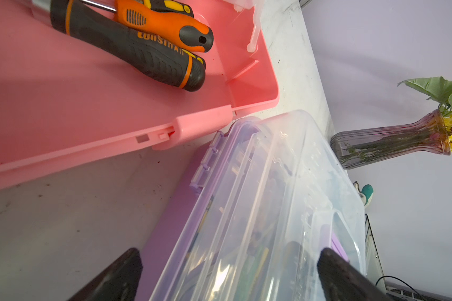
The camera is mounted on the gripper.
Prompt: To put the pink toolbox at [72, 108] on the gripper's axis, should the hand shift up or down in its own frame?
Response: up

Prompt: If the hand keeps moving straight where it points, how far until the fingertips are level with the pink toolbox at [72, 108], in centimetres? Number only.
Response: 7.3

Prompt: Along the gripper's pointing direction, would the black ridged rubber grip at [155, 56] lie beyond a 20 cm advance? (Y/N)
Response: N.

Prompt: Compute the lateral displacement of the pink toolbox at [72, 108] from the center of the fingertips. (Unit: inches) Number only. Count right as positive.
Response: -4.8

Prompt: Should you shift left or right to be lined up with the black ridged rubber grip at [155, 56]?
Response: left

